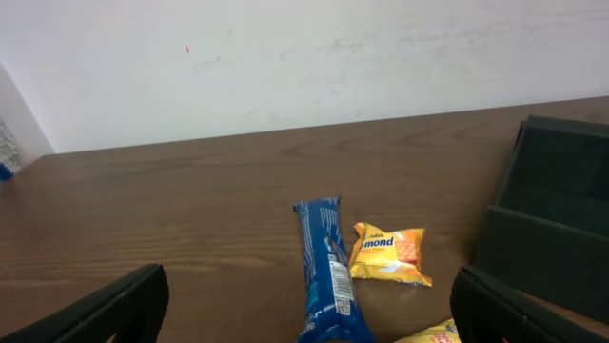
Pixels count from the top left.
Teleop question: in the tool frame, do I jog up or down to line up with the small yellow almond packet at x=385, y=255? It's down in the gripper's frame.
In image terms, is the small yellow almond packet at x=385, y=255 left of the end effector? No
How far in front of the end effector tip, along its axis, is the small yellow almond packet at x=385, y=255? 14.6 centimeters more.
